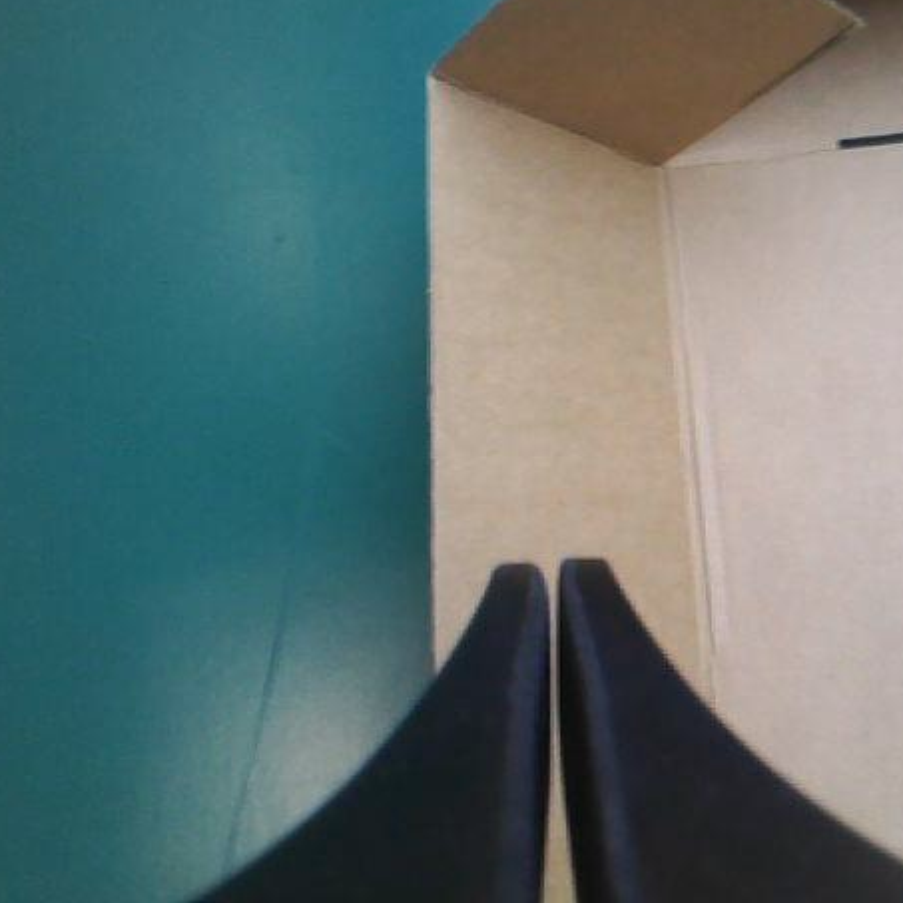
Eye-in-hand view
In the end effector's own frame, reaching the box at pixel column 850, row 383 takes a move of 3.9 inches to the right, 1.7 inches down and 7.7 inches forward.
